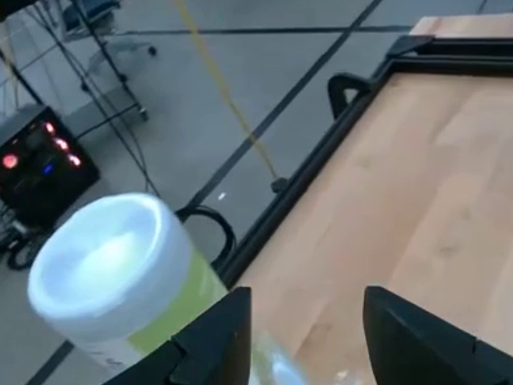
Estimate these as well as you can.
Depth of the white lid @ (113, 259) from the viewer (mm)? 263 mm or so.
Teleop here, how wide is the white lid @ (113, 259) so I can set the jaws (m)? Maybe 0.099 m.
